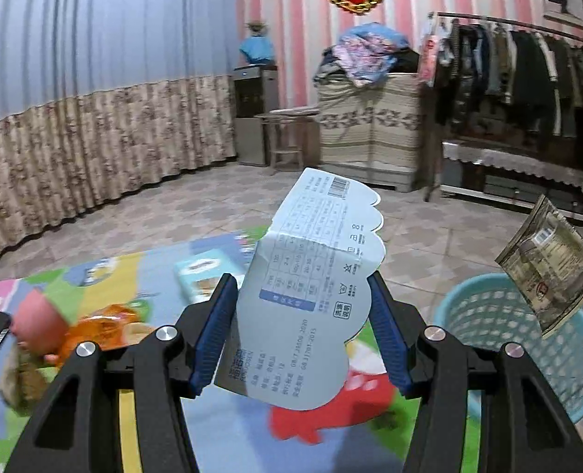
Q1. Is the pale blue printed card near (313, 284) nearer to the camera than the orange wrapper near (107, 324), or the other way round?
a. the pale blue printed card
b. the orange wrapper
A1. a. the pale blue printed card

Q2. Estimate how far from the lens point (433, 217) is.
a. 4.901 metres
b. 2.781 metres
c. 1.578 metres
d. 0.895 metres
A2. c. 1.578 metres

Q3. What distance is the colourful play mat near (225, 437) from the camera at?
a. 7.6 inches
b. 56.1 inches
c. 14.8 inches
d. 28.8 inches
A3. a. 7.6 inches

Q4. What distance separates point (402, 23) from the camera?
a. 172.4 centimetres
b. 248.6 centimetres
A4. a. 172.4 centimetres

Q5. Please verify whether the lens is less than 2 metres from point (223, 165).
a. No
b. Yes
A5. a. No

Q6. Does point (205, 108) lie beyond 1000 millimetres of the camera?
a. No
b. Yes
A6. b. Yes

